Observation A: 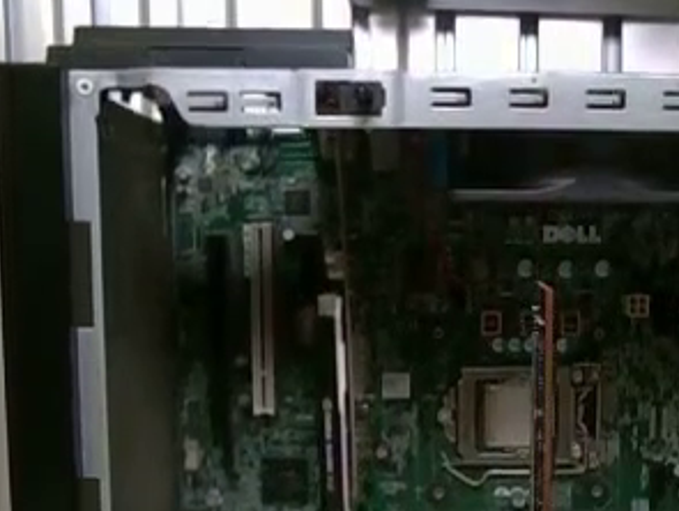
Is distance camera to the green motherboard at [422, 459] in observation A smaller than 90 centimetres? yes
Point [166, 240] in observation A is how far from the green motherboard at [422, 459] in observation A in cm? 15.3 centimetres
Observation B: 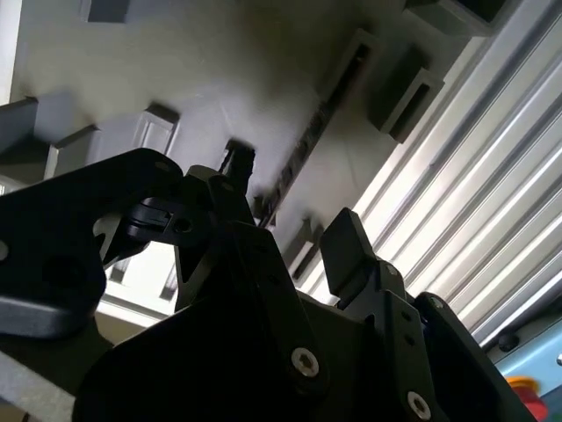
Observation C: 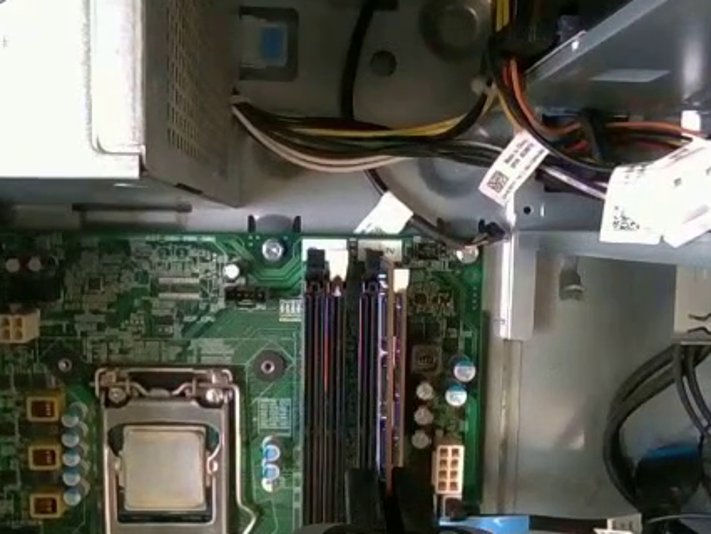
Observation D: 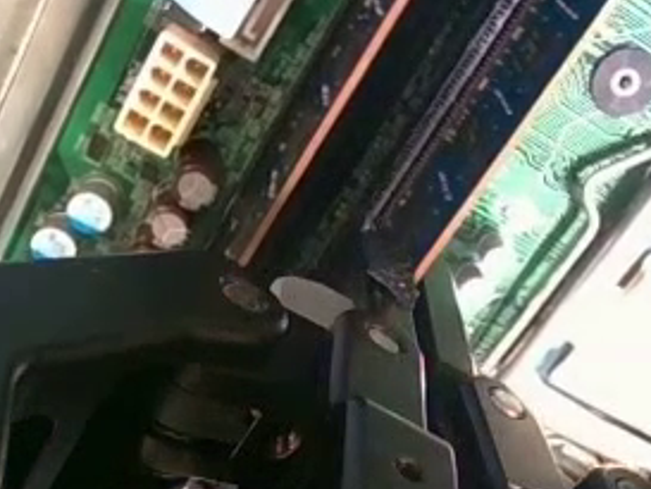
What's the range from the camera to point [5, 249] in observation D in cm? 17.9 centimetres
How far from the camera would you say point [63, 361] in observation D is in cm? 8.7 centimetres
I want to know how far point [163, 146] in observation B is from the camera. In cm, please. 19.6 centimetres
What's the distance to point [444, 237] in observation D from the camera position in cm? 15.6 centimetres
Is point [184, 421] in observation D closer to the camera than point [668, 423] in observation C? yes
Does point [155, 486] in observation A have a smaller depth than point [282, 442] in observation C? no
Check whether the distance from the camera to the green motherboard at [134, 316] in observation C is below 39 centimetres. yes
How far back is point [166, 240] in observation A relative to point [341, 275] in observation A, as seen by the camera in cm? 6.7 centimetres
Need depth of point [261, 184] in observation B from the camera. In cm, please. 21.3 centimetres
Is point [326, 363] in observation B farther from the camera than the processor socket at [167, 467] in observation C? no
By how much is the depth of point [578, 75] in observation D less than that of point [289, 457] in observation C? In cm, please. 8.3 centimetres
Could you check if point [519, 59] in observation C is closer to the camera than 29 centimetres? yes
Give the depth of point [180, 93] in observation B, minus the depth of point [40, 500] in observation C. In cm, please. -4.8 centimetres
